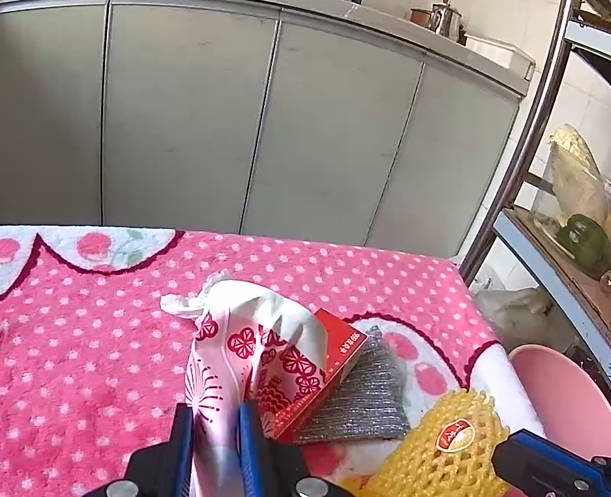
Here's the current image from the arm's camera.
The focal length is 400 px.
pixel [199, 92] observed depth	91 cm
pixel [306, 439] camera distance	22 cm
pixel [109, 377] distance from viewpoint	22 cm
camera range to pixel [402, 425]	25 cm
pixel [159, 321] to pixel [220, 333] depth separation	13 cm
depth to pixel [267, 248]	36 cm
